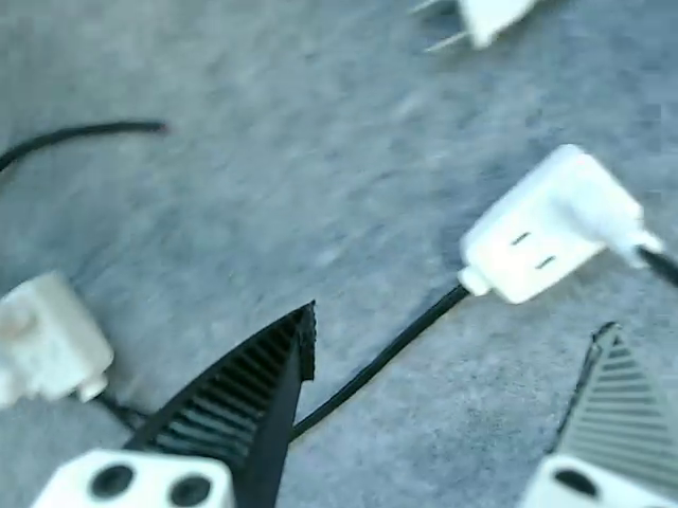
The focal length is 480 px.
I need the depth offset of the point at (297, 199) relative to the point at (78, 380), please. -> -3.9 centimetres
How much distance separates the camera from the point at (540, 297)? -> 18.3 centimetres
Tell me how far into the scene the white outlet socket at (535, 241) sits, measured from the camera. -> 16.6 centimetres
